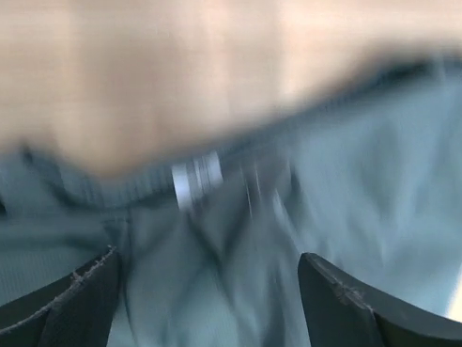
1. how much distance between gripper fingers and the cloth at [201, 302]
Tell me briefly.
It measures 2.8 centimeters.
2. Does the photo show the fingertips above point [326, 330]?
Yes.
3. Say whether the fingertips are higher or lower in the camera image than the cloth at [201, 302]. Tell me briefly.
The fingertips are higher in the camera image.
